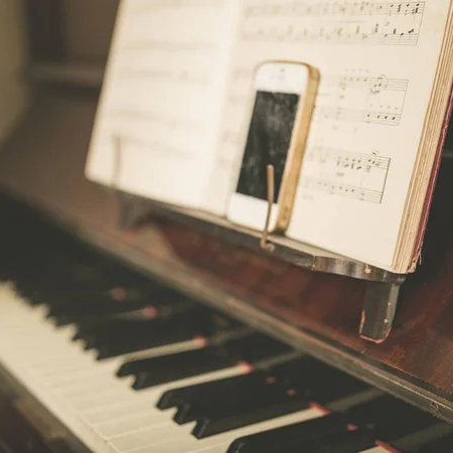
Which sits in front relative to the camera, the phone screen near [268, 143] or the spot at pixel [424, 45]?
spot at pixel [424, 45]
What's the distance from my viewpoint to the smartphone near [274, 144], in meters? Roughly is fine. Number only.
0.66
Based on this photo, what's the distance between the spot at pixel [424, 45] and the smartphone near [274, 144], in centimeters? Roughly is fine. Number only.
14
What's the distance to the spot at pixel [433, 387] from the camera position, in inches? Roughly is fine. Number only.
23
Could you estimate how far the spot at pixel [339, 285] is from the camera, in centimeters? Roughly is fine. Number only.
68
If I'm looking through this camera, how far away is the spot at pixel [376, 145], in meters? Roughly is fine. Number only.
0.59
